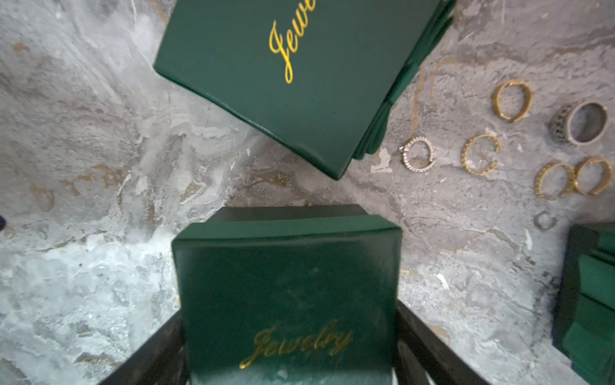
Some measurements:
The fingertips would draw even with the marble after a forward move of 5.5 centimeters.
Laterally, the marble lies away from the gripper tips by 9.9 centimeters left.
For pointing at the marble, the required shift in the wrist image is up.
